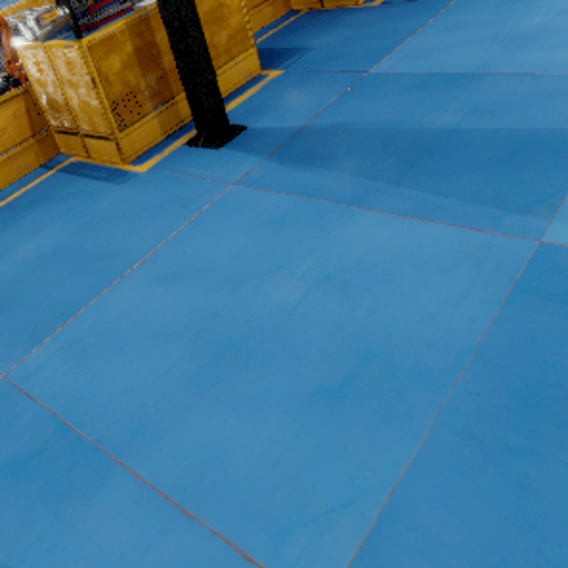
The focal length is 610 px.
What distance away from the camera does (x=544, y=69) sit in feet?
31.0

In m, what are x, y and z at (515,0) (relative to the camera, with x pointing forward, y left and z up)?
(12.16, -4.57, 5.68)

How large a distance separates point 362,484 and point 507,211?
357 cm

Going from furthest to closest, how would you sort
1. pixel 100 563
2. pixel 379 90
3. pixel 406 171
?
pixel 379 90
pixel 406 171
pixel 100 563

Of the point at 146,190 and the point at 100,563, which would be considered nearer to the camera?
the point at 100,563

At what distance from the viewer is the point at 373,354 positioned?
5.76 metres

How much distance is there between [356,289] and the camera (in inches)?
254

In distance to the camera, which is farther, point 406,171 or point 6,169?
point 6,169

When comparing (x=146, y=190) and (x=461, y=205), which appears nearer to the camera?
(x=461, y=205)

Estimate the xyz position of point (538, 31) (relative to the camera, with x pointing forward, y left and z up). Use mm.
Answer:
(10669, -4328, 4398)

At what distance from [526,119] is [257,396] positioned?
544 centimetres

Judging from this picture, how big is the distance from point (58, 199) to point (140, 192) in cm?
154

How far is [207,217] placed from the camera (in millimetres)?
8136

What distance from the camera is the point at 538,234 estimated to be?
658cm

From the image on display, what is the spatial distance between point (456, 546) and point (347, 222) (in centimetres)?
378

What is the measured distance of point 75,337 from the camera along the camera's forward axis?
22.0 feet

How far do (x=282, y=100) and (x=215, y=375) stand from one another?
6422mm

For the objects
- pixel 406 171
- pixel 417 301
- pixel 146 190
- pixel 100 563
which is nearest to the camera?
pixel 100 563

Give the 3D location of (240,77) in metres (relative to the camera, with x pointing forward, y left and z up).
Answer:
(11.81, 0.89, 4.17)

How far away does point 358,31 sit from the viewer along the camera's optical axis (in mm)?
12877

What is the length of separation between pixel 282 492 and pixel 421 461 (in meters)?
1.03

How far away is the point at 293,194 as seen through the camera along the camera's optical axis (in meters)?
8.14

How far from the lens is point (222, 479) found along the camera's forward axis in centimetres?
507
